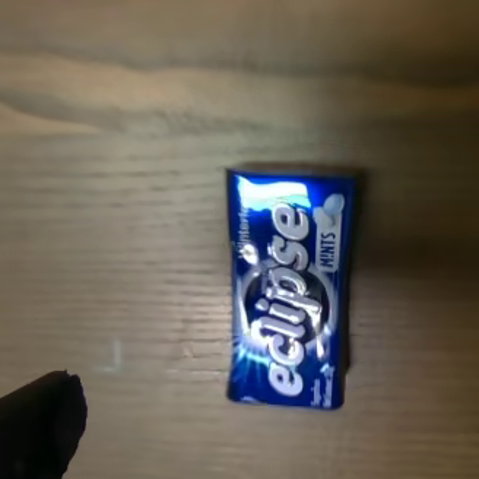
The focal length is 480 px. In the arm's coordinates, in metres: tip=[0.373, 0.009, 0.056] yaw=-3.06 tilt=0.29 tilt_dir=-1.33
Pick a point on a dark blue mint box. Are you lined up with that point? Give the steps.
Dark blue mint box: pixel (289, 209)
Spot straight below the gripper: (321, 297)
Offset right in the image ≈ -0.010 m
Offset up in the image ≈ 0.027 m
Image right, in the arm's axes = (cos(yaw), sin(yaw)) = (cos(-3.06), sin(-3.06)) = (-0.997, -0.082)
Image up, in the arm's axes = (-sin(yaw), cos(yaw)) = (0.082, -0.997)
Move = offset right * image right + offset up * image up = -0.010 * (-0.997, -0.082) + 0.027 * (0.082, -0.997) = (0.012, -0.026) m
Goal = tip + move = (0.373, 0.009) + (0.012, -0.026) = (0.385, -0.017) m
Length of the move = sqrt(0.012^2 + (-0.026)^2) = 0.029 m
Lined up (within 0.02 m)? 0.029 >= 0.02, so no
